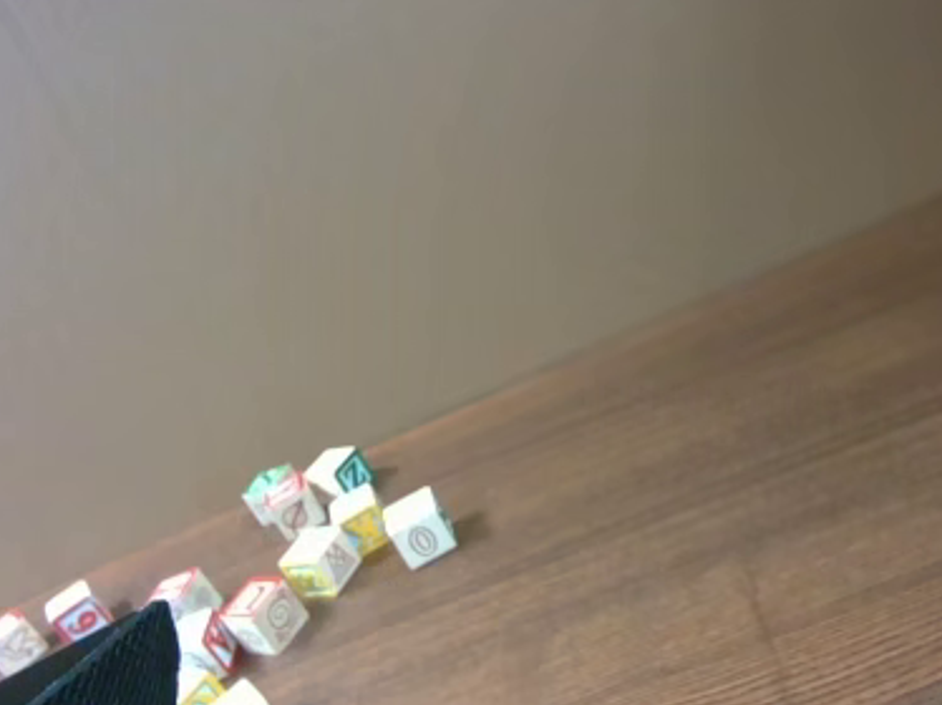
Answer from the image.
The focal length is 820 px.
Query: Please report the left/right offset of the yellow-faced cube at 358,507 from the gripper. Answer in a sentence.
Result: Measured sideways from the fingers, the position of the yellow-faced cube at 358,507 is 132 millimeters to the left.
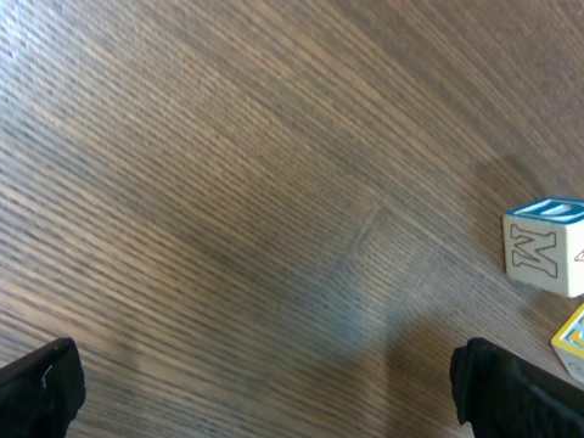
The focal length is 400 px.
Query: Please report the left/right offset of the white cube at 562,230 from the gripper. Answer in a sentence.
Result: Measured sideways from the fingers, the position of the white cube at 562,230 is 109 millimeters to the right.
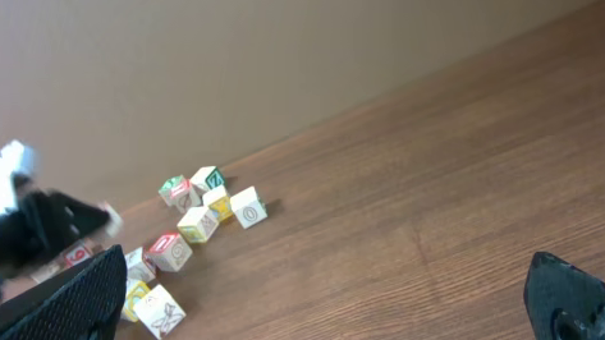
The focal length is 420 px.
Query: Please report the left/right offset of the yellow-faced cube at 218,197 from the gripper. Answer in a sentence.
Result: Measured sideways from the fingers, the position of the yellow-faced cube at 218,197 is 132 millimeters to the left.
